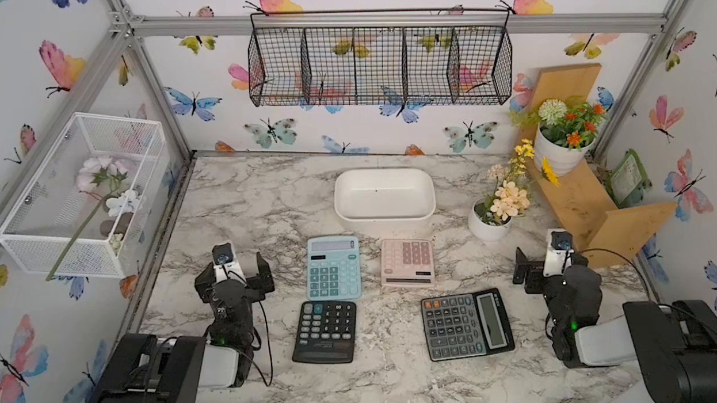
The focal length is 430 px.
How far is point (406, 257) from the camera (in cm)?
100.3
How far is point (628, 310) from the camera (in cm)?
53.6
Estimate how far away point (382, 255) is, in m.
1.006
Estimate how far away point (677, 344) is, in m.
0.484
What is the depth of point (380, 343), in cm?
89.4
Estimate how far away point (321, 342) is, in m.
0.869
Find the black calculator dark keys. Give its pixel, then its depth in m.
(324, 331), 0.881 m
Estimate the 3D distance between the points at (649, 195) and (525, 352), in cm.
52.9
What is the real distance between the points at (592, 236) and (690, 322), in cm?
35.7
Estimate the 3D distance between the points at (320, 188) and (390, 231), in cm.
23.0
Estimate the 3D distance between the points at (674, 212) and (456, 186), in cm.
49.3
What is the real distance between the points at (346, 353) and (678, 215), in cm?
78.0
